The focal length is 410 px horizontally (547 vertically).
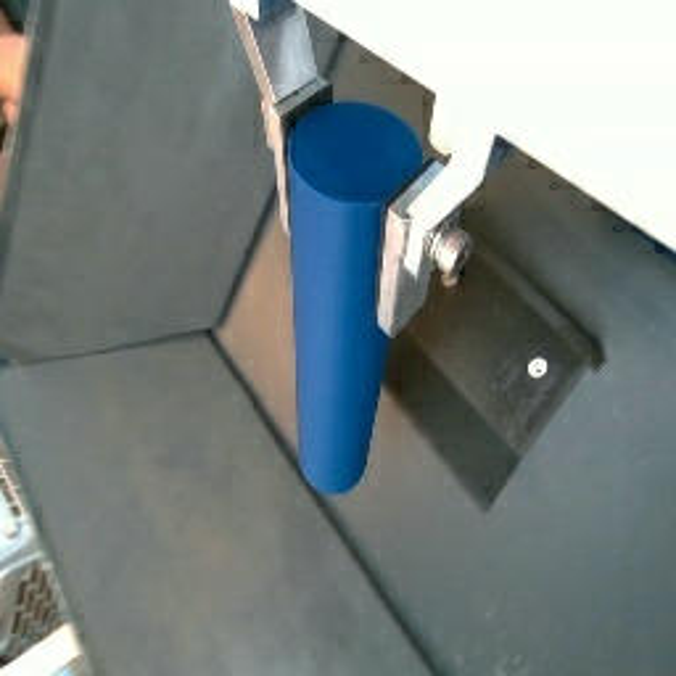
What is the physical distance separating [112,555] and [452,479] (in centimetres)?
29.8

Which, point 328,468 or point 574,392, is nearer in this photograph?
point 328,468

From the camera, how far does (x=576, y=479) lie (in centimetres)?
27.3

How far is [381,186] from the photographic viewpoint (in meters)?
0.119

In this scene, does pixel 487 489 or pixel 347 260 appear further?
pixel 487 489

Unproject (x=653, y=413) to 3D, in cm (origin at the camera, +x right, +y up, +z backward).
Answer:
(19.8, -3.5, -25.0)

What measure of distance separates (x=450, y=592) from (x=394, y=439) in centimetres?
9.9

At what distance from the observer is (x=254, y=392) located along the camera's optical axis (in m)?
0.423

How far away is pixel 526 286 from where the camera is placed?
23.4 cm

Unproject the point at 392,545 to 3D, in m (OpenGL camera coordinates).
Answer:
(0.052, -0.132, -0.349)

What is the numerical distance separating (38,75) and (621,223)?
1.494ft

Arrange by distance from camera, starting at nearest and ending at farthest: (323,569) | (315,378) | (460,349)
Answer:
(315,378), (460,349), (323,569)

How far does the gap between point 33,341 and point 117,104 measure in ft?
0.718

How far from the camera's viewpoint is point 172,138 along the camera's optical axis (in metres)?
0.365

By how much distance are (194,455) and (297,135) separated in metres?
0.321

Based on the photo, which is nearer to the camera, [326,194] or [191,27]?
[326,194]

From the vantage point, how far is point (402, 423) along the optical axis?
0.338 metres

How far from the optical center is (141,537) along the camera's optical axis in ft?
1.207

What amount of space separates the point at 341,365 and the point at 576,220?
20.0cm

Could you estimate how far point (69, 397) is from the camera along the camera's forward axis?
42.3 centimetres

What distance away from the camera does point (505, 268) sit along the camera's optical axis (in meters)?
0.240

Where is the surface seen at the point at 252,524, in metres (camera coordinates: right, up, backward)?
(-0.071, -0.126, -0.371)

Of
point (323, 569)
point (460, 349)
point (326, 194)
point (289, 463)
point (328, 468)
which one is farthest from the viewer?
point (289, 463)
